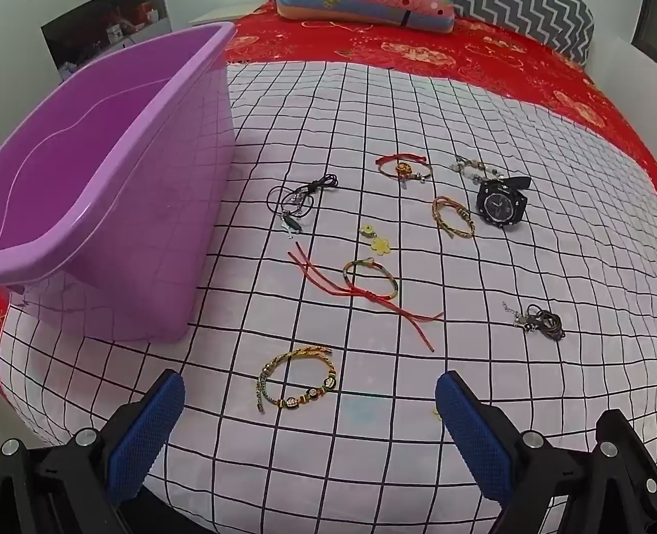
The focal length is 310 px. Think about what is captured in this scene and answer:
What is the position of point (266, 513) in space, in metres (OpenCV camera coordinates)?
(-0.048, 0.202, 0.194)

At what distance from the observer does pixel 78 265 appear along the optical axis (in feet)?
0.407

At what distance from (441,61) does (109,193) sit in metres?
0.878

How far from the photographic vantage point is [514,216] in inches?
12.96

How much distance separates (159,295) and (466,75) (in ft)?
2.723

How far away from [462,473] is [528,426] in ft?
0.267

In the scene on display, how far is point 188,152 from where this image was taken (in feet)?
0.747

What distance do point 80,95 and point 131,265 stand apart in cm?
34.0

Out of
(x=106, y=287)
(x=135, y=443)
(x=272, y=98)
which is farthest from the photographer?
(x=272, y=98)

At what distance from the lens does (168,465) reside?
0.202m

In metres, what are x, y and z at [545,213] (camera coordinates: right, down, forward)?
(0.318, -0.082, 0.371)

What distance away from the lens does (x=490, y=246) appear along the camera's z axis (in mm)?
333

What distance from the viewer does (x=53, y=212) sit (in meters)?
0.264

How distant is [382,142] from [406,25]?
2.664 feet

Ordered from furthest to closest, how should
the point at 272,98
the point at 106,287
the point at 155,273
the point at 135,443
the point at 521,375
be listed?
the point at 272,98
the point at 521,375
the point at 155,273
the point at 106,287
the point at 135,443

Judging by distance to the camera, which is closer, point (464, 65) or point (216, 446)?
point (216, 446)

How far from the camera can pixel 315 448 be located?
219 millimetres

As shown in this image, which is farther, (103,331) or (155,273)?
(103,331)

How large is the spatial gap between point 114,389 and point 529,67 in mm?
1427

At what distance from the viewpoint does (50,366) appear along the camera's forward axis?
9.18 inches

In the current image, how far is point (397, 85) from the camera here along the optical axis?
1.774ft

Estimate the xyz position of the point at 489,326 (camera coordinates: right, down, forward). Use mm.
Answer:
(161, 57, 278)

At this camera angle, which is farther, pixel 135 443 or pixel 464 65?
pixel 464 65
